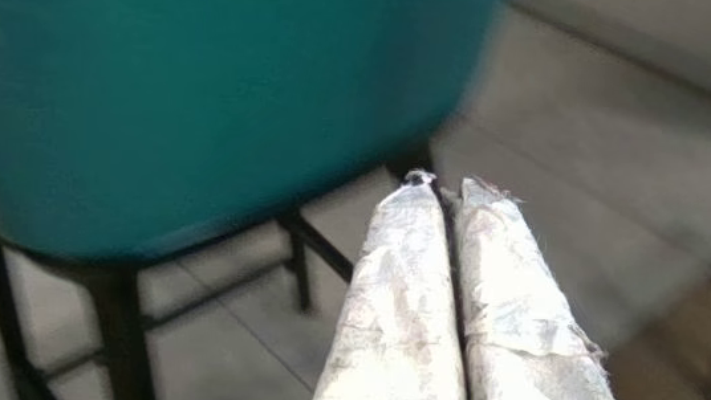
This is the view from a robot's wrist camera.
Can you tell how far the spot at pixel (138, 89) is from the camera? Answer in mm. Answer in JSON. Answer: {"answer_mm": 439}
In this picture, how far from the camera is the spot at pixel (133, 126)? Answer in mm. Answer in JSON. Answer: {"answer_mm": 454}
depth of the spot at pixel (190, 396)
Answer in mm. Answer in JSON. Answer: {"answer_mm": 1138}
What's the camera depth reading for the spot at pixel (706, 225)? Answer in mm. Answer in JSON. Answer: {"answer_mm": 1351}
distance camera the spot at pixel (246, 113)
Answer in mm. Answer in JSON. Answer: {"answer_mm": 499}
From the camera, how far is the spot at pixel (694, 122)? Answer in mm. Answer in JSON. Answer: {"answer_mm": 1567}
Find the distance between the spot at pixel (177, 211) and the camera. Answer in mm. Answer in JSON. Answer: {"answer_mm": 519}
